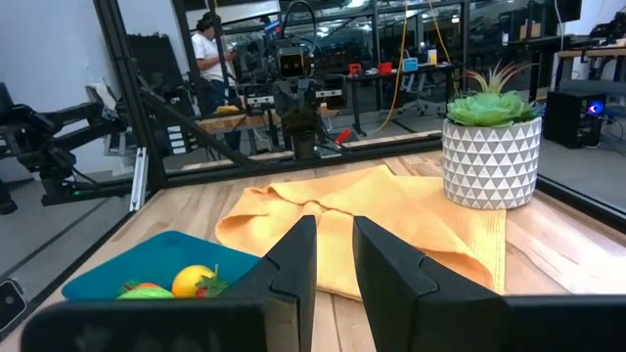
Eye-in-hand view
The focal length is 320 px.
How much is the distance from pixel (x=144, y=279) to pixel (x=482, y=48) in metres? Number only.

5.03

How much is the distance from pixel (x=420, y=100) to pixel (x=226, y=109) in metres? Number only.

3.56

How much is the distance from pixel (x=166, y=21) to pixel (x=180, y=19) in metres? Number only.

0.18

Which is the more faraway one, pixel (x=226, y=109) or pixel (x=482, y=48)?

pixel (x=482, y=48)

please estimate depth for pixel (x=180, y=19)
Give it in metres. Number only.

4.06

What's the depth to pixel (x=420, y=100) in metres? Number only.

4.80

